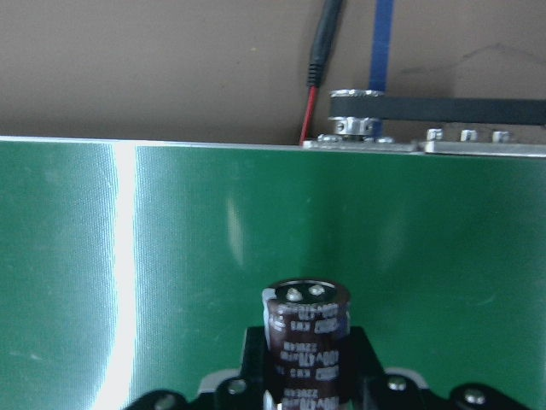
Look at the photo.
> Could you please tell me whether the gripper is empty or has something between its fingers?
The gripper has a dark cylindrical part between its fingers.
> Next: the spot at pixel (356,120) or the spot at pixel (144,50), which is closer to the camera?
The spot at pixel (356,120).
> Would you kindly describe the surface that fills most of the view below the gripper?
A shiny green conveyor-like surface
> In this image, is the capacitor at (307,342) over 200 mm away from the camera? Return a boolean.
False
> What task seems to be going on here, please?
Picking up or placing a cylindrical component
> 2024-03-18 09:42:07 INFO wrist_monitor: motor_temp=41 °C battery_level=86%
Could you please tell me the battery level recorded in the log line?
86%
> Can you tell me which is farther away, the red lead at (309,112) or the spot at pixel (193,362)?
The red lead at (309,112).
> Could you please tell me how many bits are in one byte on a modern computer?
Eight bits
